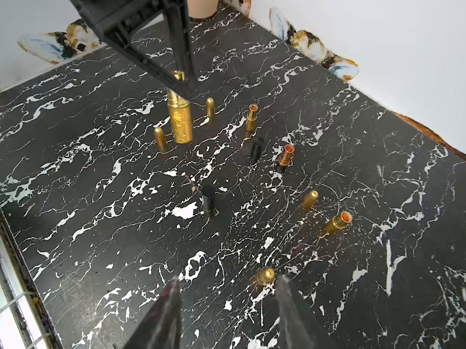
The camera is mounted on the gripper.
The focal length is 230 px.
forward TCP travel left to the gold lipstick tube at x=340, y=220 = 20 centimeters
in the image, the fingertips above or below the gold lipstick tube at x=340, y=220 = Below
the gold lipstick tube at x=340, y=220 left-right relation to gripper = Right
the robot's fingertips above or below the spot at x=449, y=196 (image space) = Below
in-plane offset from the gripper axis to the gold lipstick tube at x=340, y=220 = 16 centimeters right; 14 centimeters down
